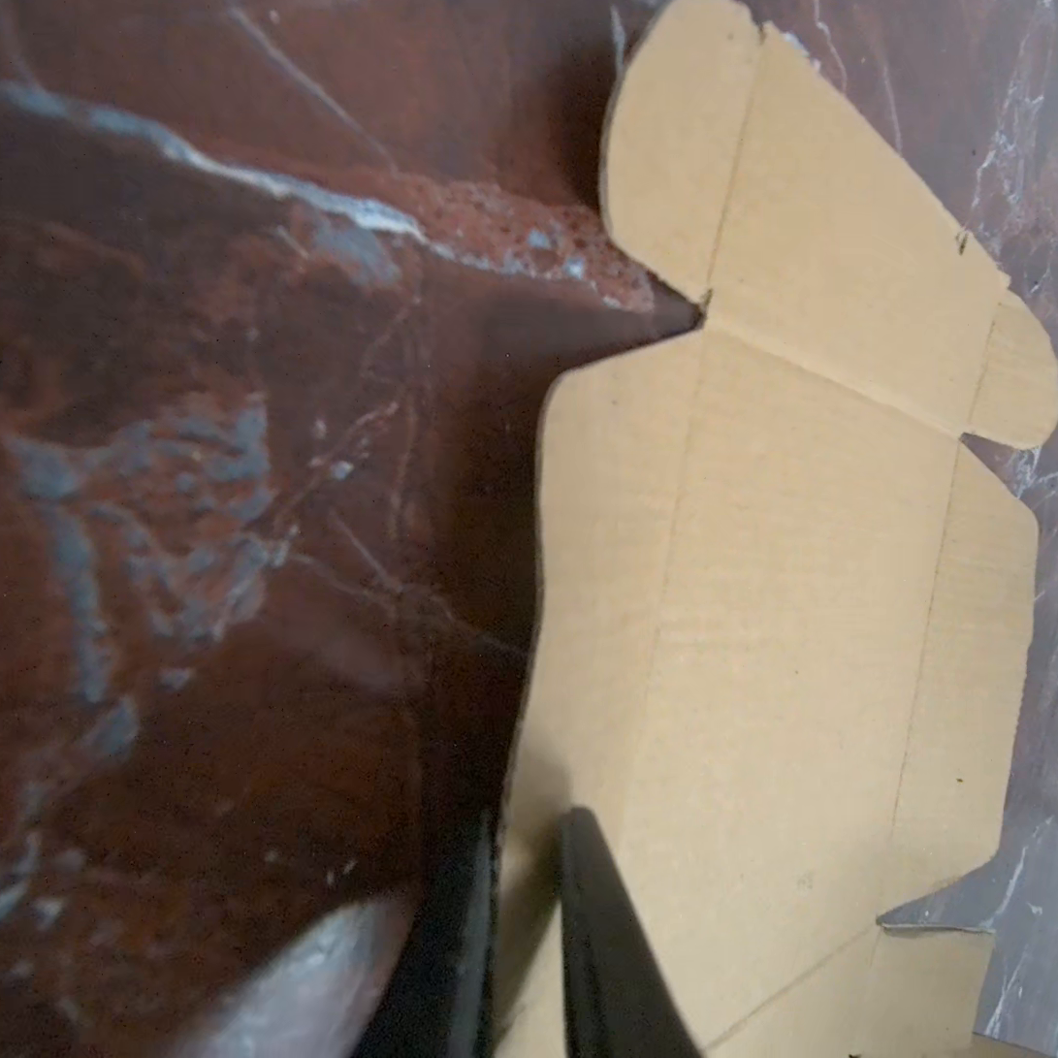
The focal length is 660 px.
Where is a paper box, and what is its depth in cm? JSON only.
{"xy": [773, 704], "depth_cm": 14.6}
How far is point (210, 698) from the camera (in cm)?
7.6
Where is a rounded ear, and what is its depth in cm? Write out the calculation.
Position in the image: (1018, 393)
Endpoints: (1006, 445), (1037, 320)
Size in the image = sqrt((1037 - 1006)^2 + (445 - 320)^2) = 129 px
True size: about 4.4 cm
Depth = focal length * true size / size in the image = 660 * 4.4 / 129 = 22.5 cm
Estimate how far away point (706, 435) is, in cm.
12.2
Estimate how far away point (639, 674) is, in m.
0.119
